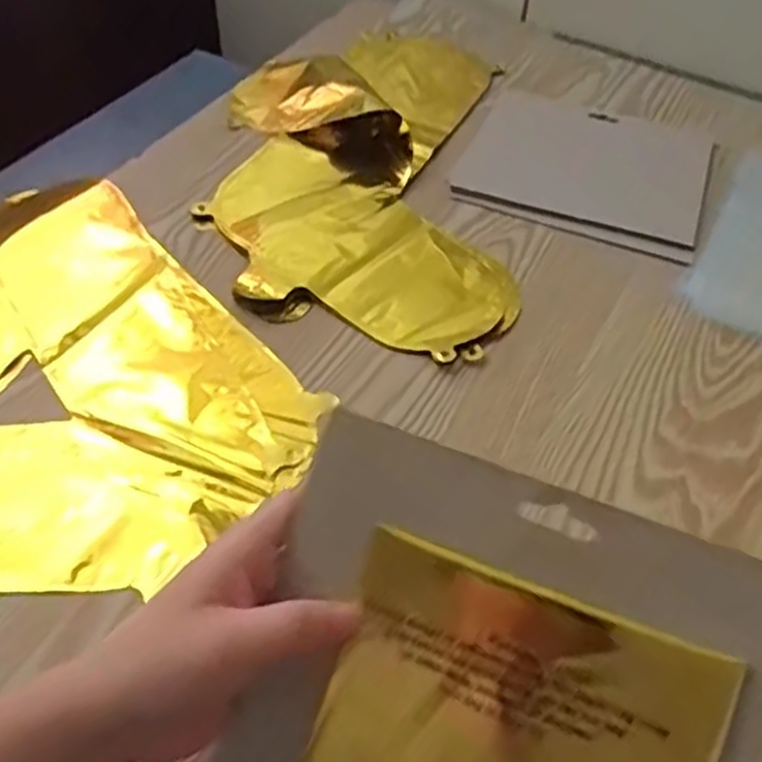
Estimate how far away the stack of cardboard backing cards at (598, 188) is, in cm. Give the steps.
Opposite edges: (471, 140), (703, 205)
True size ≈ 20.3 cm
Size in the image = √((703 − 471)² + (205 − 140)²) = 241 px
Focal length ≈ 780 px
Distance from the camera = focal length × true size / size in the image = 780 × 20.3 / 241 = 65.7 cm
